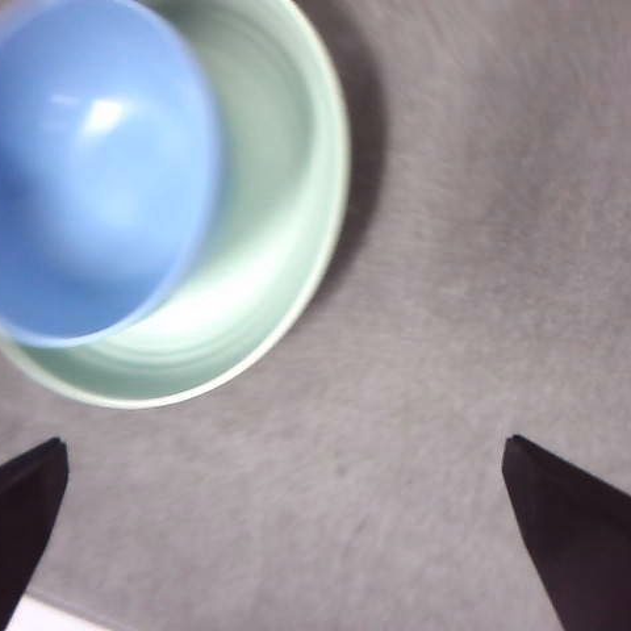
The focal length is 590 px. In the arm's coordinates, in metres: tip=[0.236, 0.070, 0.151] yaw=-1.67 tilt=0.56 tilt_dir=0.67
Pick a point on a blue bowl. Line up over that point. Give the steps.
Blue bowl: at (74, 154)
Where the gripper would land: (412, 393)
Offset right in the picture ≈ -0.163 m
Offset up in the picture ≈ 0.109 m
Picture right, in the arm's axes = (cos(yaw), sin(yaw)) = (cos(-1.67), sin(-1.67)) = (-0.099, -0.995)
Picture up, in the arm's axes = (-sin(yaw), cos(yaw)) = (0.995, -0.099)
Move = offset right × picture right + offset up × picture up = -0.163 × (-0.099, -0.995) + 0.109 × (0.995, -0.099) = (0.125, 0.151) m
New position = tip + move = (0.236, 0.070) + (0.125, 0.151) = (0.361, 0.221) m
Distance to move = √(0.125² + 0.151²) = 0.196 m
Lined up before the move (within 0.02 m)? 0.196 ≥ 0.02, so no
